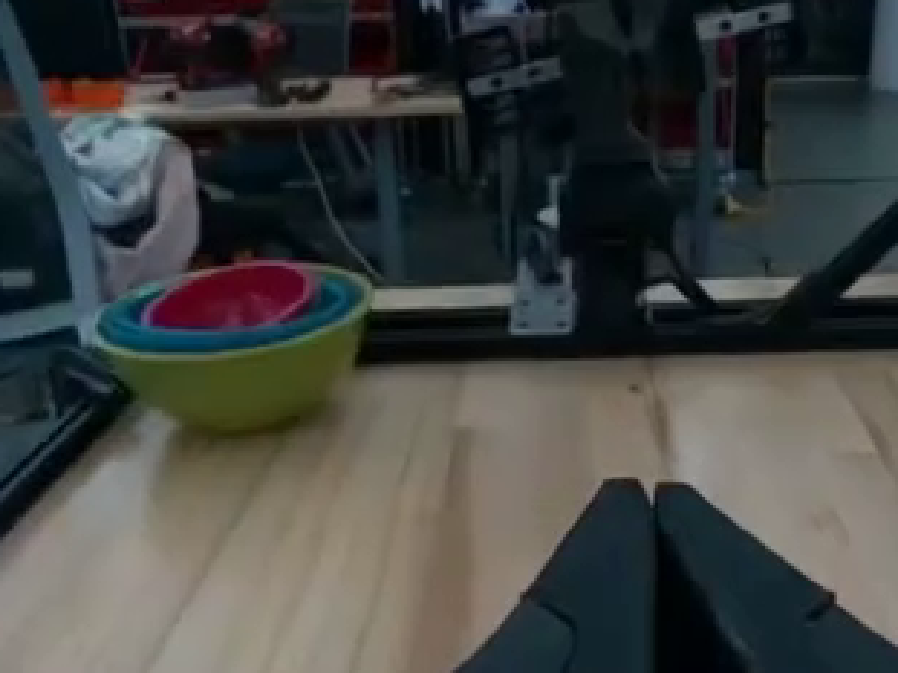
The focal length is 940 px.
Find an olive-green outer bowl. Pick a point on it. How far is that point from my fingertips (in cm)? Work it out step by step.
Where the fingertips would meet: pixel (674, 533), depth ≈ 11.0 cm
Olive-green outer bowl: pixel (249, 376), depth ≈ 59.1 cm
Forward = object depth - fingertip depth = 59.1 - 11.0 = 48.1 cm
Right of the fingertips ≈ -22.4 cm
Down from the fingertips ≈ -1.5 cm
Total distance = sqrt(forward^2 + right^2 + down^2) = sqrt(48.1^2 + (-22.4)^2 + (-1.5)^2) = 53.1 cm
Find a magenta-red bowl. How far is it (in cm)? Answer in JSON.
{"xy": [235, 298], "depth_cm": 68.8}
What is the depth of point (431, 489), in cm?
58.7
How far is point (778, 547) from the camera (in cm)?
51.9
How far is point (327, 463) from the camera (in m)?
0.622
